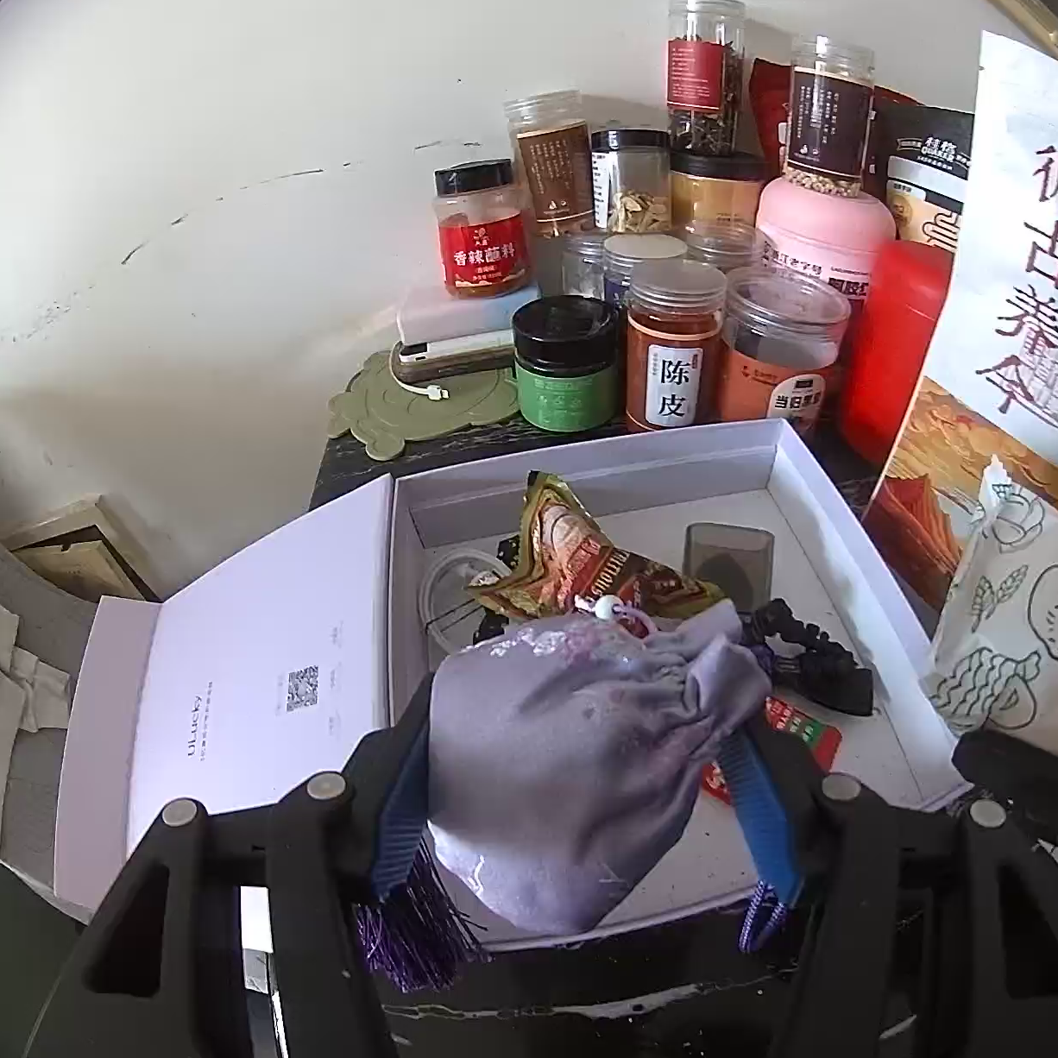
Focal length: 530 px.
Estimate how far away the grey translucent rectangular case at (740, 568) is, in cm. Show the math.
Actual size ≈ 4.5 cm
Edge pixels: (683, 562), (773, 572)
Apparent size = √((773 - 683)² + (572 - 562)²) = 91 px
Depth = focal length × actual size / apparent size = 530 × 4.5 / 91 = 26.2 cm
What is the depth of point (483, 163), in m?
0.319
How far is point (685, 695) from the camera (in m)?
0.091
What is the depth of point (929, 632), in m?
0.251
